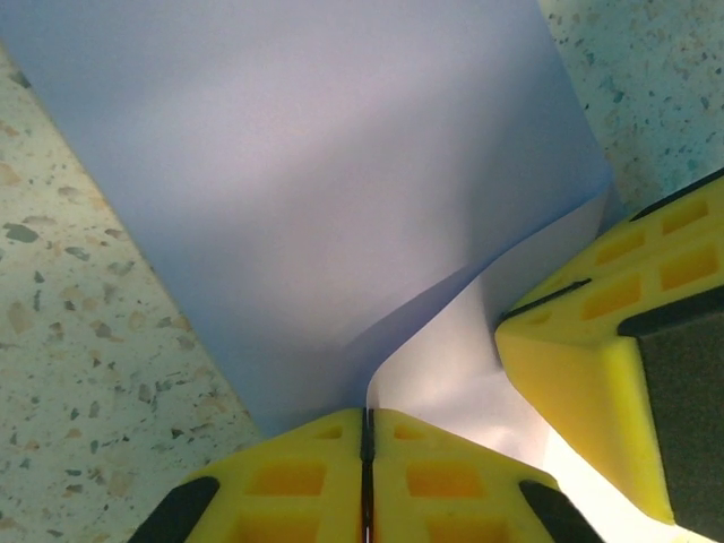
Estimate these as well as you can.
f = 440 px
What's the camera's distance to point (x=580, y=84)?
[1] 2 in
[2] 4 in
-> [2]
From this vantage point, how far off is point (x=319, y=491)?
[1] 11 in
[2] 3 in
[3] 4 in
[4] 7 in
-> [2]
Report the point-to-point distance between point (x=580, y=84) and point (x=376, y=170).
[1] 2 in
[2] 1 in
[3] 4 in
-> [1]
